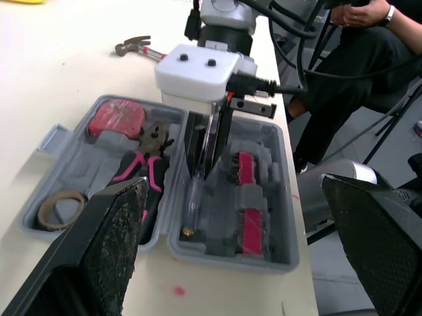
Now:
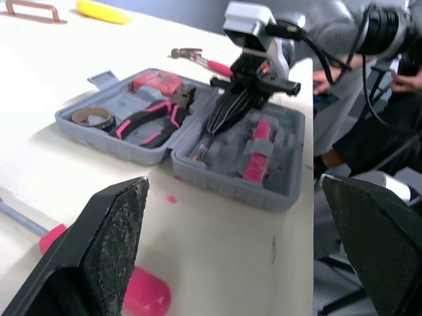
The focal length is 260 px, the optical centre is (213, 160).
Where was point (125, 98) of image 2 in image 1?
[86, 154]
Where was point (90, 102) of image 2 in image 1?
[51, 183]
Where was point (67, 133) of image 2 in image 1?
[41, 238]
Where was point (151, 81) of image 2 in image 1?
[111, 121]
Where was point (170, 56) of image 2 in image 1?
[114, 53]
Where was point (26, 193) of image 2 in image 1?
out of view
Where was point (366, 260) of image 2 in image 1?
on the gripper
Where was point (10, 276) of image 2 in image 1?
out of view
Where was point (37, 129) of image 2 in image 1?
[0, 240]
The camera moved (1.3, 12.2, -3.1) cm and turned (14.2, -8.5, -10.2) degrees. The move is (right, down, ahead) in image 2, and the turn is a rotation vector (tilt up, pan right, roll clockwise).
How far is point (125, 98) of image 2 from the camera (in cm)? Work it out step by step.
Same point in image 1: (86, 154)
Lens distortion: small
Corrected for the turn = (86, 154) rotated by (-14.2, 8.5, 10.2) degrees = (127, 199)
Parallax in y = 199 - 98 = 101 px
Pixels from centre = 199 - 160 = 39 px
Depth = (focal length * move down - pixels from centre * move ahead) / parallax = (260 * 12.2 - 39 * (-3.1)) / 101 = (3172 - (-120.9)) / 101 = 3292.9 / 101 = 32.6 cm
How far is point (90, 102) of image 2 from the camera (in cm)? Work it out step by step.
Same point in image 1: (51, 183)
Lens distortion: small
Corrected for the turn = (51, 183) rotated by (-14.2, 8.5, 10.2) degrees = (88, 221)
Parallax in y = 221 - 102 = 119 px
Pixels from centre = 221 - 160 = 61 px
Depth = (focal length * move down - pixels from centre * move ahead) / parallax = (260 * 12.2 - 61 * (-3.1)) / 119 = (3172 - (-189.1)) / 119 = 3361.1 / 119 = 28.2 cm
